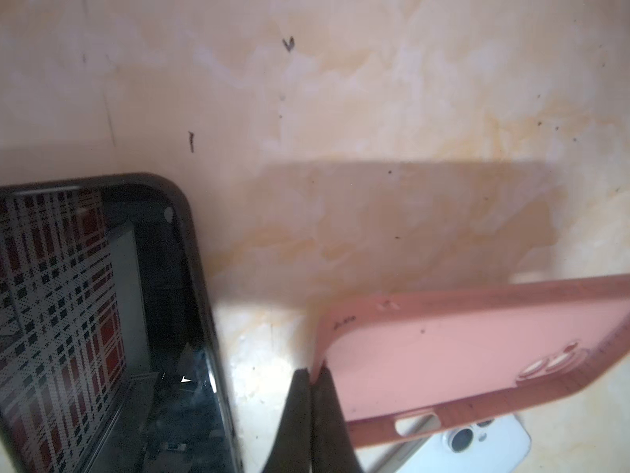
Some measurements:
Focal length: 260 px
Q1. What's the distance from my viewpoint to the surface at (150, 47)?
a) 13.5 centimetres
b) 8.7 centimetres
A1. b

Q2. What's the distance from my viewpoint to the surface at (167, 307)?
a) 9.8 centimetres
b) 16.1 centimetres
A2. a

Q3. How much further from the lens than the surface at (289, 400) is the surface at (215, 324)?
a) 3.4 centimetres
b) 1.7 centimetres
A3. a

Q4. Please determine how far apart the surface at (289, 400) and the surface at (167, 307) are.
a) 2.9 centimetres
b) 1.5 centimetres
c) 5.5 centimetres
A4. c

